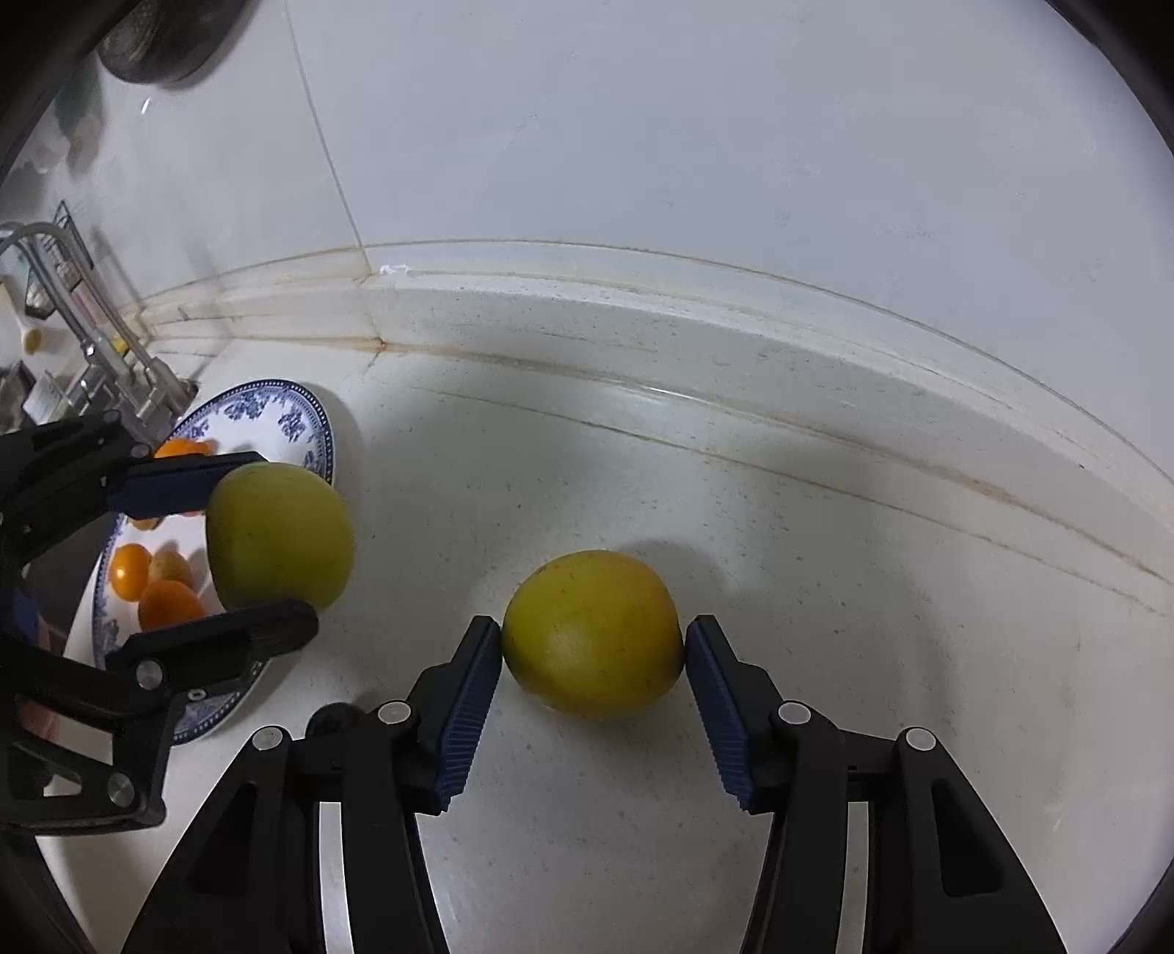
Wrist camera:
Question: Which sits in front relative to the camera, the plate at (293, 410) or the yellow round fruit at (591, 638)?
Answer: yellow round fruit

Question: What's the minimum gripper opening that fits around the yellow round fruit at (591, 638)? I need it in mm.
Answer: 47

